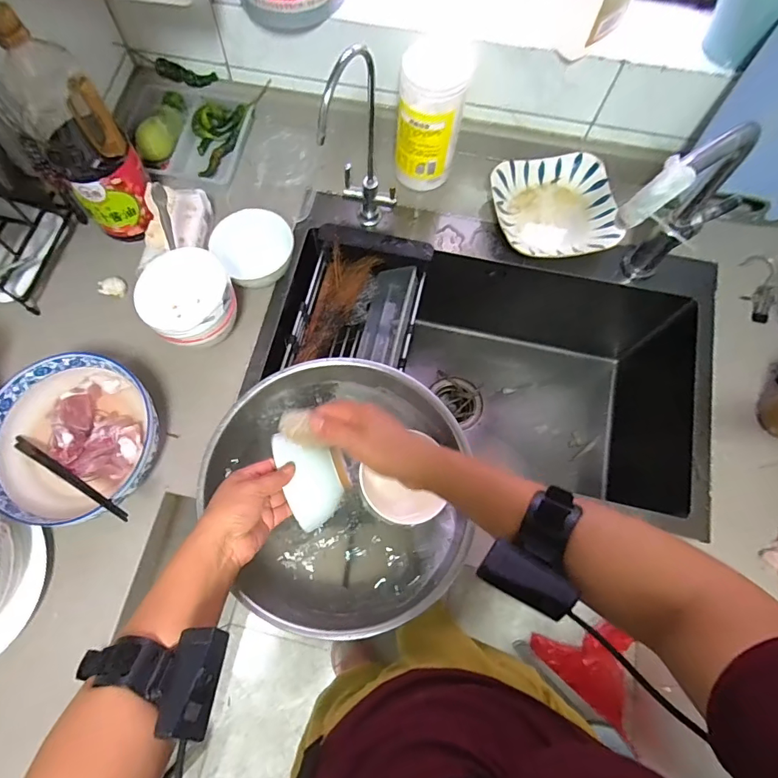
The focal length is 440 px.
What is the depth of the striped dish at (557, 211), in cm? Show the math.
Edge pixels: (492, 206), (618, 206)
Real span ≈ 20.4 cm
Span in the image = 618 - 492 = 126 px
Depth = focal length * real span / span in the image = 440 * 20.4 / 126 = 71.2 cm
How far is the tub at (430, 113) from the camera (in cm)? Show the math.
Edge pixels: (442, 35), (418, 191)
Real span ≈ 24.1 cm
Span in the image = sqrt((442 - 418)^2 + (191 - 35)^2) = 158 px
Depth = focal length * real span / span in the image = 440 * 24.1 / 158 = 67.1 cm
